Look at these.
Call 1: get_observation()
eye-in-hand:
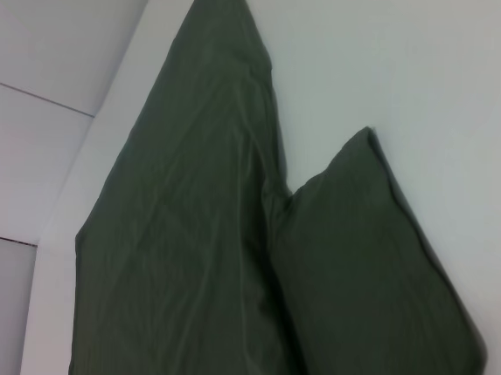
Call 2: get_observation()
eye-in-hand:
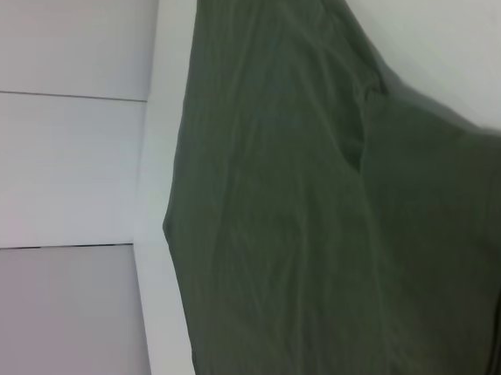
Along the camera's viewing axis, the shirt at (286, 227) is 388 mm out.
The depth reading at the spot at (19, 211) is 1143 mm.
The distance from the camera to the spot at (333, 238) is 317 mm.
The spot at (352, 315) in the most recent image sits 295 mm from the camera.
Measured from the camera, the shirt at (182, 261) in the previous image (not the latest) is 478 mm away.
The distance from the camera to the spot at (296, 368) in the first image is 286 mm.
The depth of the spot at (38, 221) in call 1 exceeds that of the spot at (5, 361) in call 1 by 179 mm.
